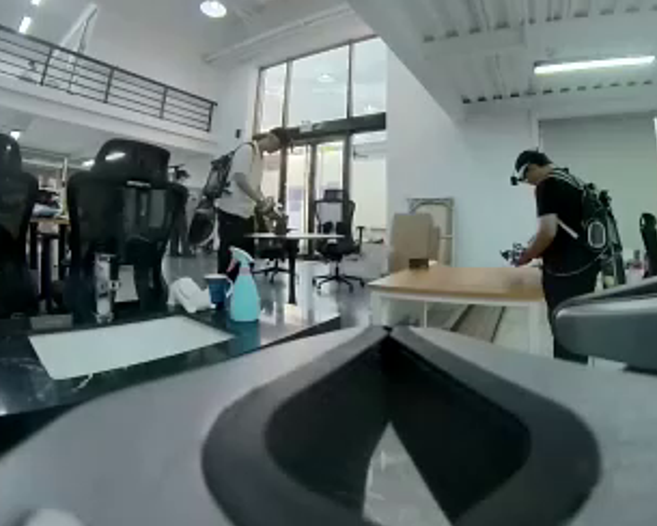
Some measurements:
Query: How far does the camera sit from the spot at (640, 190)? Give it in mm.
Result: 3110 mm.
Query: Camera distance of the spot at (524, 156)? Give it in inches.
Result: 69.7 in.
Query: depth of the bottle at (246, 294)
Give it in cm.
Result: 92.5 cm.
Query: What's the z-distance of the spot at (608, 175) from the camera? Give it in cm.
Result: 330.9 cm.
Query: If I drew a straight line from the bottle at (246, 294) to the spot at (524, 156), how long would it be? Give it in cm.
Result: 185.8 cm.
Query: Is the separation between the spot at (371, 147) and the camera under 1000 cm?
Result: Yes.
